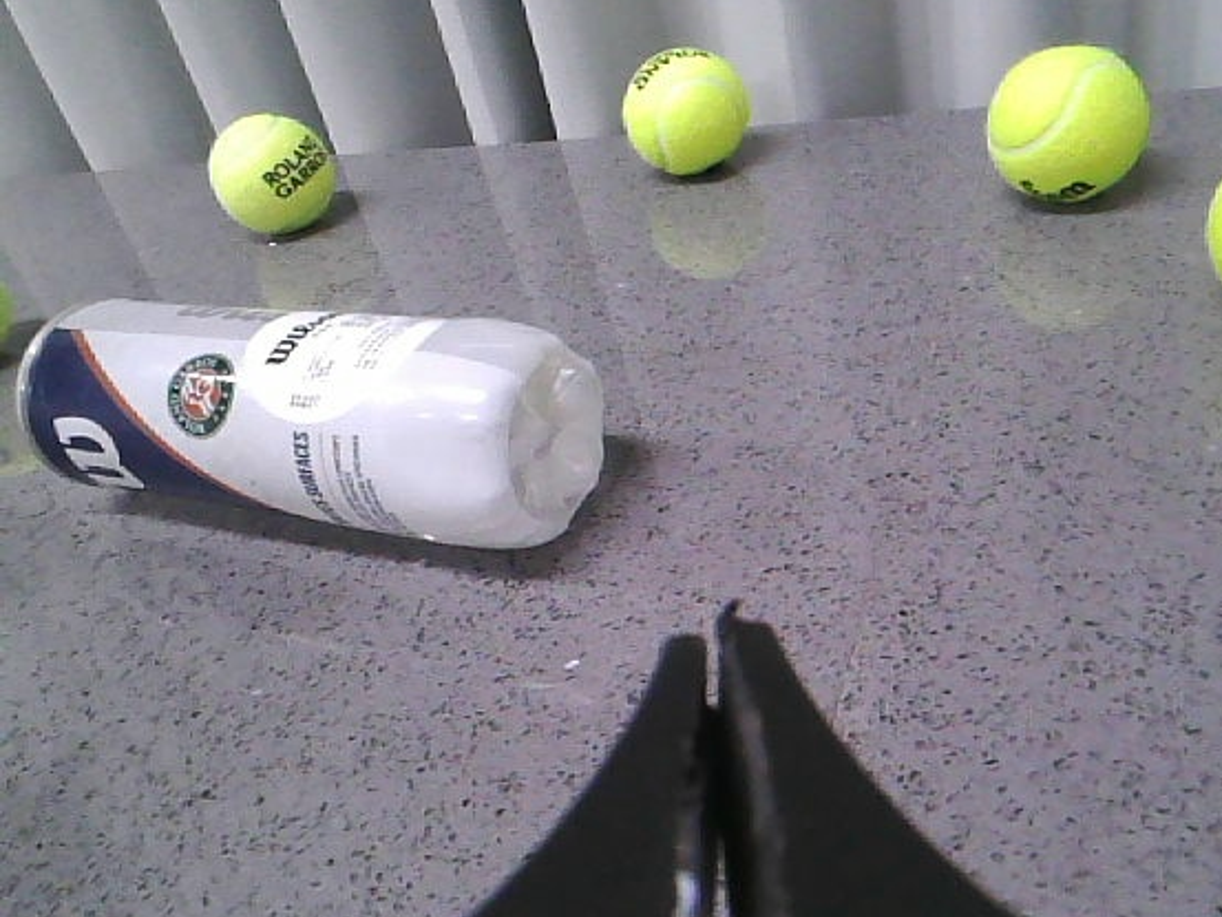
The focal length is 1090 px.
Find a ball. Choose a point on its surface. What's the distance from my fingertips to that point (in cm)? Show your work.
Where the fingertips would meet: at (728, 712), depth: about 11.7 cm
Ball: at (1068, 113), depth: about 45.8 cm
Forward = object depth - fingertip depth = 45.8 - 11.7 = 34.1 cm
Right of the fingertips: about 15.1 cm
Down from the fingertips: about -15.8 cm
Total distance = sqrt(forward^2 + right^2 + down^2) = sqrt(34.1^2 + 15.1^2 + (-15.8)^2) = 40.5 cm
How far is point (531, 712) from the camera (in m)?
0.301
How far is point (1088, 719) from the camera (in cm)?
26.6
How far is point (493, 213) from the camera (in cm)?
61.7
